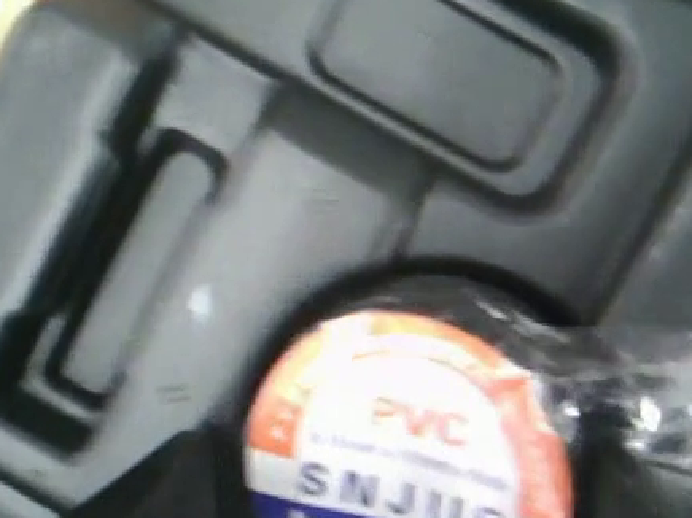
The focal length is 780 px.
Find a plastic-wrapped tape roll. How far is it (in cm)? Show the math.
Position in the image: (411, 480)
Opposite edges: (247, 478), (567, 447)
Span in the image = sqrt((567 - 247)**2 + (478 - 447)**2) = 321 px
Real span ~ 4.6 cm
Depth = focal length * real span / span in the image = 780 * 4.6 / 321 = 11.2 cm
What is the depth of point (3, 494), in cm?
12.6
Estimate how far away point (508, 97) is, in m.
0.127
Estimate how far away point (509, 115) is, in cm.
12.7
